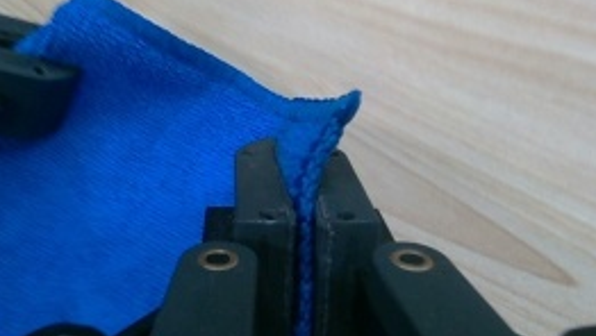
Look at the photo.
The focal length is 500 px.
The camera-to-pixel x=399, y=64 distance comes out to 17.4 cm.
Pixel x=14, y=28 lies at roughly 12.1 cm from the camera.
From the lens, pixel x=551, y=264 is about 13.7 cm away.
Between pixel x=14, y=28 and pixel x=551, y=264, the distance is 15.4 cm.
